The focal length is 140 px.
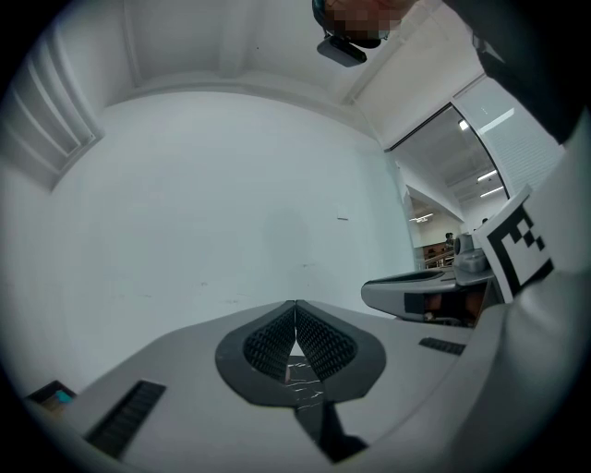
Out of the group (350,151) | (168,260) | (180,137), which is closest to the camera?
(168,260)

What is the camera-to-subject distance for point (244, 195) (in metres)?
0.672

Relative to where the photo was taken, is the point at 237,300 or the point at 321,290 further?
the point at 321,290

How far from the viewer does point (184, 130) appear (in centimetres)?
60.7

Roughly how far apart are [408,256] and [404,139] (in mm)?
1432

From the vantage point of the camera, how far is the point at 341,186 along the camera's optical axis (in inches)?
36.77

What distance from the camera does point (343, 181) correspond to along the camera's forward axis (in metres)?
0.958

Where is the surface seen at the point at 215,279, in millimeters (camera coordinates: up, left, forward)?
(-195, 347, 545)

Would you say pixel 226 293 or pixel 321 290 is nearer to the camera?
pixel 226 293

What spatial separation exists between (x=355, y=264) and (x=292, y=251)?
1.411 feet

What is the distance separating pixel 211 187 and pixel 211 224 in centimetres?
20.0

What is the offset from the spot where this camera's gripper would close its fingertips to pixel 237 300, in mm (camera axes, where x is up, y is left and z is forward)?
(-238, 262, 447)

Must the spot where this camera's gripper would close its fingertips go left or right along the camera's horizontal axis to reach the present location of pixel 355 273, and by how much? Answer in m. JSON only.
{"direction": "right", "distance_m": 0.370}

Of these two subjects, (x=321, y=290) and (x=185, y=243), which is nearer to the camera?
(x=185, y=243)

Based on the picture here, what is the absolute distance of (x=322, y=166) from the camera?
3.001ft

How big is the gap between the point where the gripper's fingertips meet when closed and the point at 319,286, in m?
0.647

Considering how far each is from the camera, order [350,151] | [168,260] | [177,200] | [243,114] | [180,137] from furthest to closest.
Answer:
[350,151] > [243,114] > [180,137] > [177,200] > [168,260]

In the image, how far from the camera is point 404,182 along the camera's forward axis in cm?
134.6

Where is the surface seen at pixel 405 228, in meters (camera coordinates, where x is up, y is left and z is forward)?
(0.062, -1.088, 1.164)

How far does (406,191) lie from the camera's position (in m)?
1.316

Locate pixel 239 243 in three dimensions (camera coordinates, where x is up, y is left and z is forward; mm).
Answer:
(-39, 257, 617)

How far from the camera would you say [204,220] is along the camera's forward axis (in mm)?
578

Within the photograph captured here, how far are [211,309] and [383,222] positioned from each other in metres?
1.283

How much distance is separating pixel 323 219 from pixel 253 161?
53.4 centimetres

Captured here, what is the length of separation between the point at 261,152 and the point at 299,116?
60.3 centimetres

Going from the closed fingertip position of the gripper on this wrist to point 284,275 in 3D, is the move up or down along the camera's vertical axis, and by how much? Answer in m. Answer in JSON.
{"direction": "down", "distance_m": 0.145}

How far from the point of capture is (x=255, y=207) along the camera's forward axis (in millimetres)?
680
